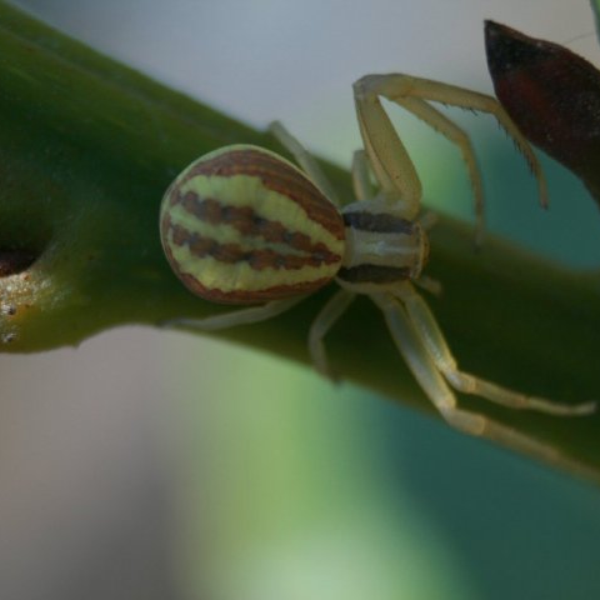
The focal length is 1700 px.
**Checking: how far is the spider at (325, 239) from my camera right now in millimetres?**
around 48 millimetres

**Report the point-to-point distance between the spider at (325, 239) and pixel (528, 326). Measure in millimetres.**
around 11 millimetres

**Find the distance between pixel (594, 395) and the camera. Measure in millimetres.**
around 38 millimetres

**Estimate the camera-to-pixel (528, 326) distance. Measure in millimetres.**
around 38 millimetres

